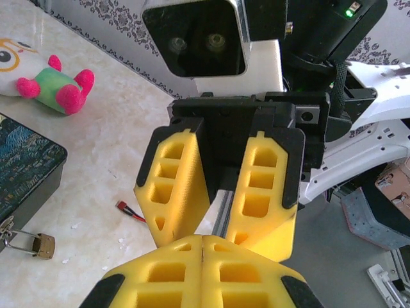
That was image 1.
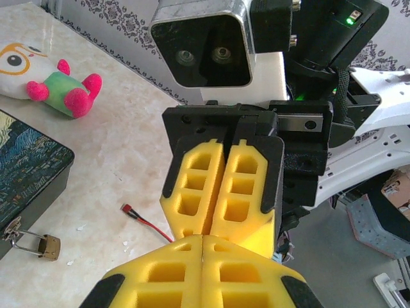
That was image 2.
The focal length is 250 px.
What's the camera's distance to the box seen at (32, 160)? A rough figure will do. 33 centimetres
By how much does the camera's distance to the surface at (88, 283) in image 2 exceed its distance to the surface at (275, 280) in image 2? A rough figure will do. 29 centimetres
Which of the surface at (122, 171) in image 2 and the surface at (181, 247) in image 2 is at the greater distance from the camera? The surface at (122, 171) in image 2
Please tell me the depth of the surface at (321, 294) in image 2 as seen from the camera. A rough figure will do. 53 centimetres
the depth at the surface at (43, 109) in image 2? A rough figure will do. 48 centimetres
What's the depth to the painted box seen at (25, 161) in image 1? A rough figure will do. 32 centimetres
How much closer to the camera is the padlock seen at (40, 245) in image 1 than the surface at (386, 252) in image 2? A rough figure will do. 38 centimetres
